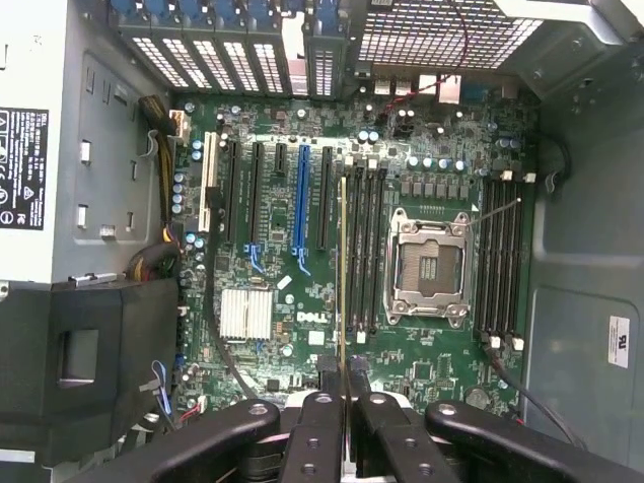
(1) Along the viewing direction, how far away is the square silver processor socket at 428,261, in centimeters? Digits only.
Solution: 35.2
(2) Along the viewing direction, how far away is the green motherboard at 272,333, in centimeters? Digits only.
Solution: 35.3
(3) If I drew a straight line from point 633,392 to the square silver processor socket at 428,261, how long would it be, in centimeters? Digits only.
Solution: 16.5
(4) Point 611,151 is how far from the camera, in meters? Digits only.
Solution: 0.267
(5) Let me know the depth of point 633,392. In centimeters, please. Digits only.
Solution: 23.4
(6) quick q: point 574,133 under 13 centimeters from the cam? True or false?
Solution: false
